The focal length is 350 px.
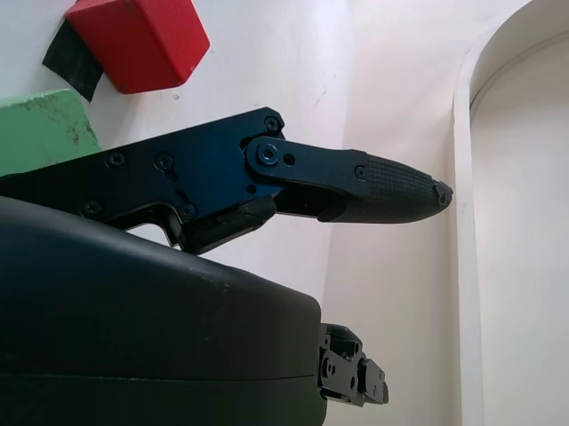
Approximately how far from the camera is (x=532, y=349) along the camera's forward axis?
1.902 feet

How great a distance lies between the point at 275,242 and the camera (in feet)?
1.438

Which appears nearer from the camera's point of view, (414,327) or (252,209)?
(252,209)

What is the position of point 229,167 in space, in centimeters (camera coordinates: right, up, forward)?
(-1.5, 1.1, 8.4)

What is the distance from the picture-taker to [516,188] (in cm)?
69.9

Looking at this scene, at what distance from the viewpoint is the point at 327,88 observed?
62.9 centimetres

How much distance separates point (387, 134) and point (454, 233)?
329 millimetres

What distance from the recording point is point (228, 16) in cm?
32.6

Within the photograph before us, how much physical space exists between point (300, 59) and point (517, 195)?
1.686 ft

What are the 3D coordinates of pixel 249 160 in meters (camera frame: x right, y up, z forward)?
(-0.010, 0.013, 0.084)

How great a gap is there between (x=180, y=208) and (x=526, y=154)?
829 mm

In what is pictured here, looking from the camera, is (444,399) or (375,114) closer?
(444,399)

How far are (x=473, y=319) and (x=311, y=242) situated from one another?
0.855 ft

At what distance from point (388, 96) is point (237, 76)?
0.614m

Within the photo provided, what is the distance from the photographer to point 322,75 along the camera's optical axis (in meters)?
0.599

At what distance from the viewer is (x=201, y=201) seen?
0.264 feet

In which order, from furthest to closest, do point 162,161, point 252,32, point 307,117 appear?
point 307,117, point 252,32, point 162,161

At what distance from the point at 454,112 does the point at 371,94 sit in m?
0.267

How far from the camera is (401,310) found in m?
0.636

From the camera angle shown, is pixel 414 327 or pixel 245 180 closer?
pixel 245 180

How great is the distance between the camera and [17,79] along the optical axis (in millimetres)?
155

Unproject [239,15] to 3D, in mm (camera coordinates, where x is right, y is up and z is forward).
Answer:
(-52, 197, 344)

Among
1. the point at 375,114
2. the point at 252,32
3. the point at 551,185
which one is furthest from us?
the point at 375,114
